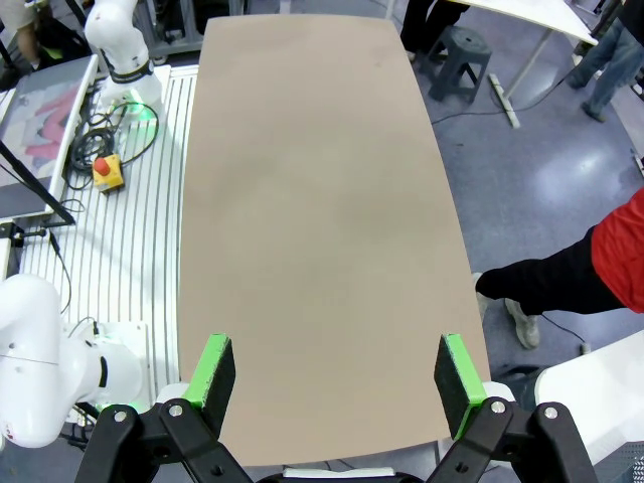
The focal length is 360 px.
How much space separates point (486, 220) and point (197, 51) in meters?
2.094

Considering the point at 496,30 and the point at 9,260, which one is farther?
the point at 496,30

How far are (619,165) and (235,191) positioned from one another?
119.47 inches

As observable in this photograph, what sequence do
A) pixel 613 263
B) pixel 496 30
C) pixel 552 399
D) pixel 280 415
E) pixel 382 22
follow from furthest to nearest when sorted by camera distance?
pixel 496 30
pixel 382 22
pixel 613 263
pixel 552 399
pixel 280 415

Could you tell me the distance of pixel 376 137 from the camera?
835mm

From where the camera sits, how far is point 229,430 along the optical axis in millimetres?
582

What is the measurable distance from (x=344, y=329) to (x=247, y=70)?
0.700m

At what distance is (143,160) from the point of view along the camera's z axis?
904mm

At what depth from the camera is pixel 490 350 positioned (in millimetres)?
1601

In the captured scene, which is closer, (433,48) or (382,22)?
(382,22)

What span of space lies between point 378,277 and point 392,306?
0.064 m

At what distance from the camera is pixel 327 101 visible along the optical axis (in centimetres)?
85.9

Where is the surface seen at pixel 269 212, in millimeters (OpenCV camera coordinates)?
(-113, -76, 737)

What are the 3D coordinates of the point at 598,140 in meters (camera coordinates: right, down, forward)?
(2.226, -0.892, 2.266)

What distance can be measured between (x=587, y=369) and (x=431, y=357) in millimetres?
448

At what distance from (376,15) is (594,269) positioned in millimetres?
2431

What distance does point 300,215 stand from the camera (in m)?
0.742

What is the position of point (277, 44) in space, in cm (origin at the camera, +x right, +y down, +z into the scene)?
(-13.5, -58.6, 92.1)

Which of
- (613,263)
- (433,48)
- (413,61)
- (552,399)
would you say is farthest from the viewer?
(413,61)

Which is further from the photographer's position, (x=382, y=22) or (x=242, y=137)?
(x=382, y=22)

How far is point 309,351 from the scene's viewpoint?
25.57 inches

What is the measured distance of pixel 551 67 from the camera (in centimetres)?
250.7

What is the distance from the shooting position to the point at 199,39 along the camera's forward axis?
196.9 cm
